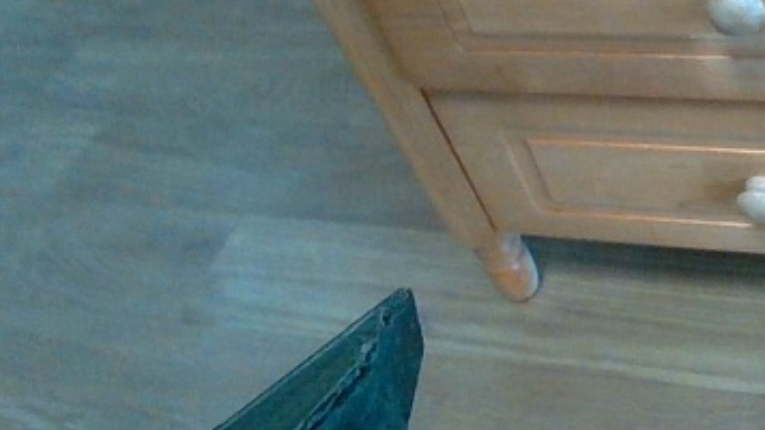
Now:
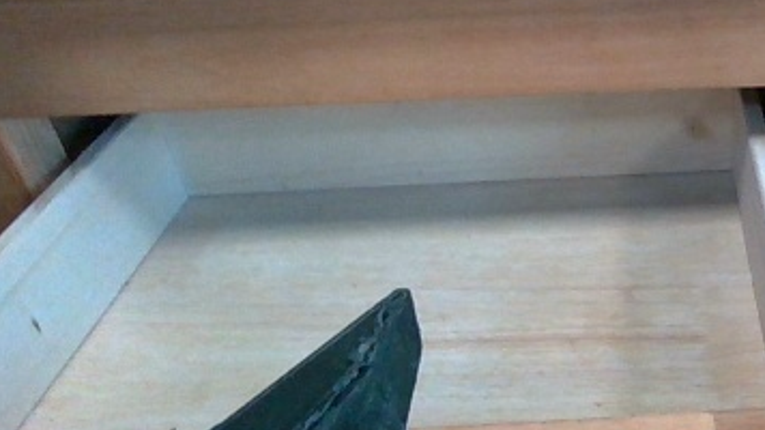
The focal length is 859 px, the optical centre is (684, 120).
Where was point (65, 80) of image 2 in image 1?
out of view
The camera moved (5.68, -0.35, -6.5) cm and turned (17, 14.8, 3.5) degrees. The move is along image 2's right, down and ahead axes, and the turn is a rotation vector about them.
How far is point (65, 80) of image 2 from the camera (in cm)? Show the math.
Same point in image 1: out of view, so can't triangulate
Estimated depth: about 38.1 cm
